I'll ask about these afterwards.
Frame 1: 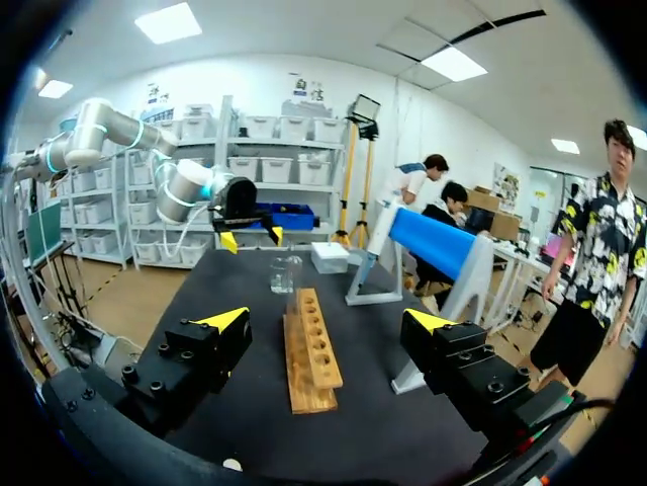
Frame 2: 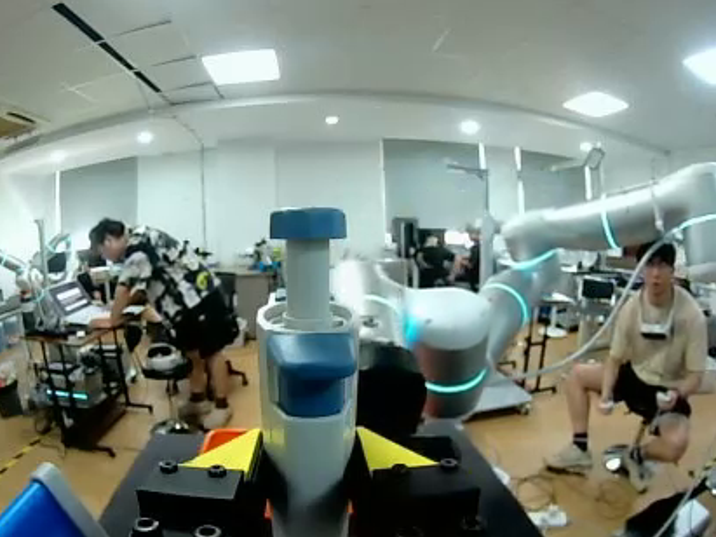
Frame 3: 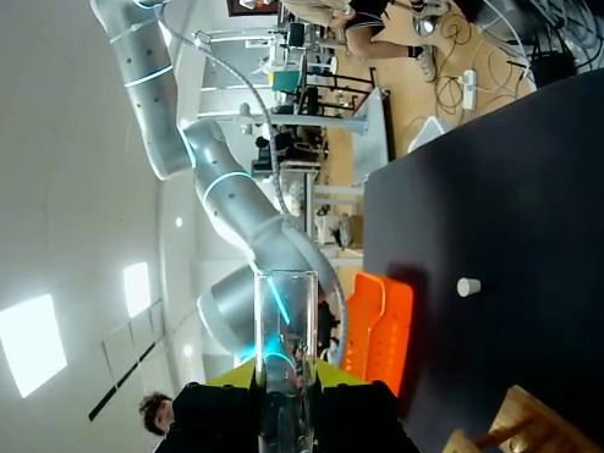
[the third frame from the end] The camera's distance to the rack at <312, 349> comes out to 27.8 centimetres.
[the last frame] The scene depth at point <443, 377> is 29.3 centimetres.
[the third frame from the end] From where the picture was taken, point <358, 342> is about 40.5 centimetres away.
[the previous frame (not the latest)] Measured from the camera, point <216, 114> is 359.4 centimetres away.
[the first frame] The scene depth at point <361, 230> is 226.0 centimetres.
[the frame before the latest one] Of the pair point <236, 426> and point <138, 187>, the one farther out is point <138, 187>.
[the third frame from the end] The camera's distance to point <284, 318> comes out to 45.0 centimetres.
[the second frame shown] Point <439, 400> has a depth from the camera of 44.6 centimetres.
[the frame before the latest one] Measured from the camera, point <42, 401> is 181.3 centimetres away.
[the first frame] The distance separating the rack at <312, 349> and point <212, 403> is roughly 19.2 centimetres.
